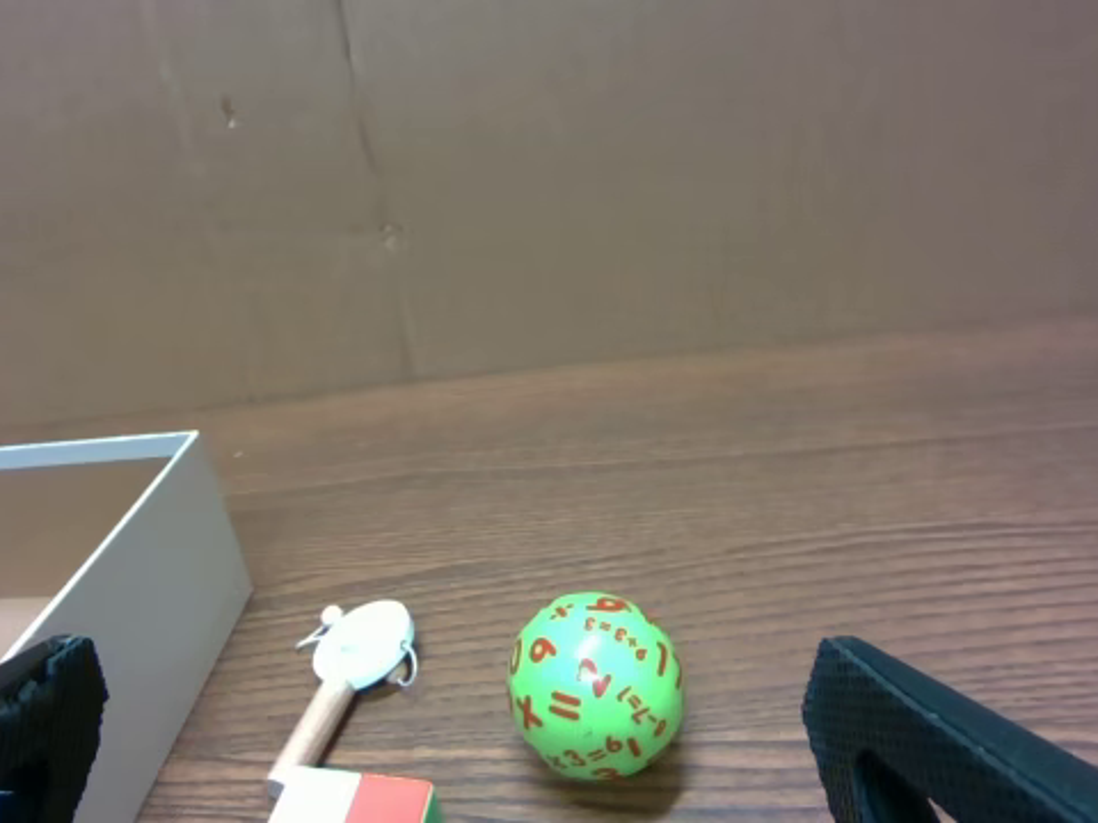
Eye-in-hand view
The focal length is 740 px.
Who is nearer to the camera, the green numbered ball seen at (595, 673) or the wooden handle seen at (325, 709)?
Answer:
green numbered ball
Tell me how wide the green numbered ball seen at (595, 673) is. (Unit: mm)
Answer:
61
